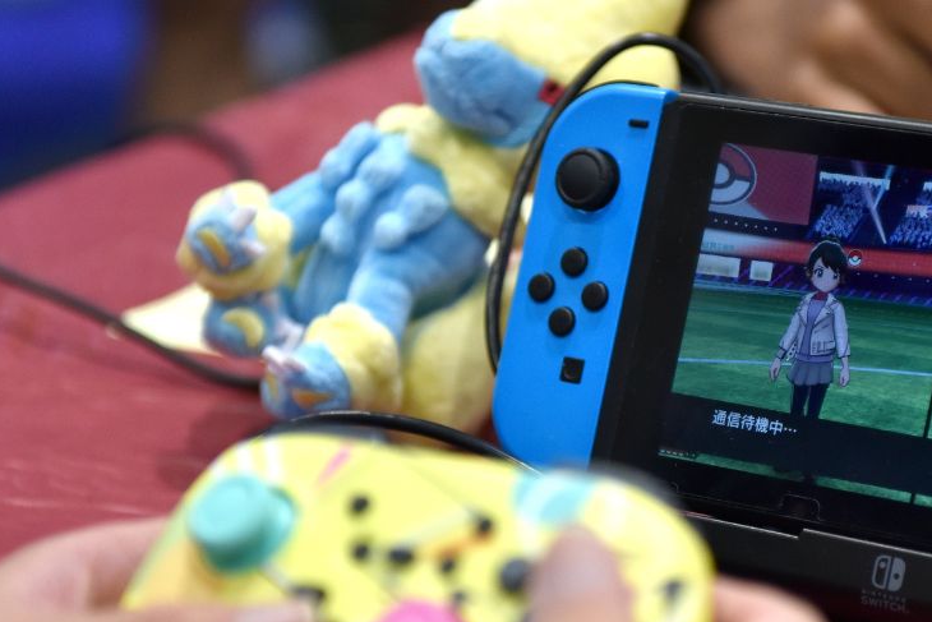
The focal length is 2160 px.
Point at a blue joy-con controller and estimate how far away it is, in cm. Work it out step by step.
Position in the image: (576, 275)
Edge pixels: (533, 461), (618, 84)
Span in pixels = sqrt((618 - 533)^2 + (461 - 84)^2) = 386 px
Physical span ≈ 10.1 cm
Depth = focal length * physical span / span in pixels = 2160 * 10.1 / 386 = 56.5 cm
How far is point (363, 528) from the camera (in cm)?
42.2
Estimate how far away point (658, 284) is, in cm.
55.5
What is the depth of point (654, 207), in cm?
56.0
